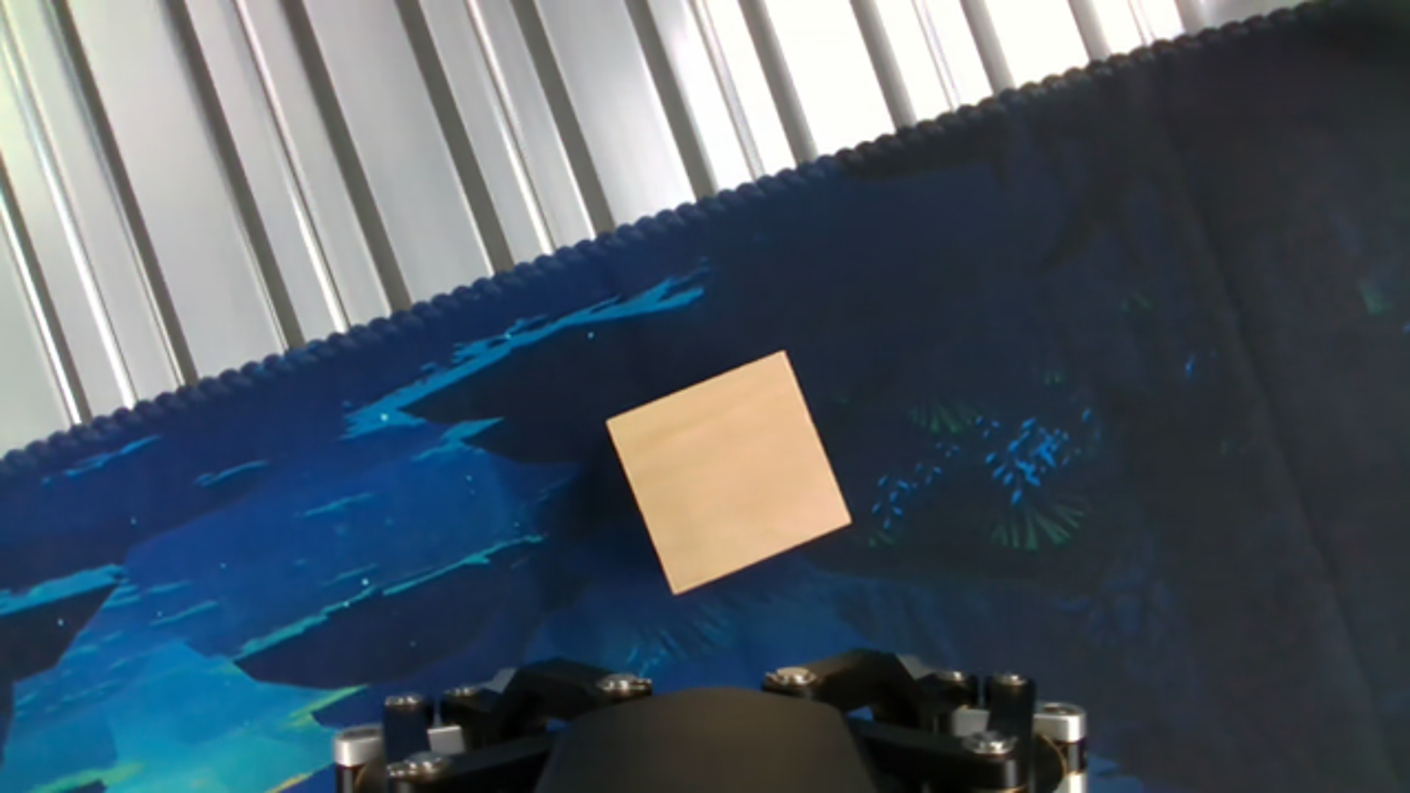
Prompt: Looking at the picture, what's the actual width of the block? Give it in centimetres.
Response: 6.0

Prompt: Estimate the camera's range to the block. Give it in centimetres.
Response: 31.2

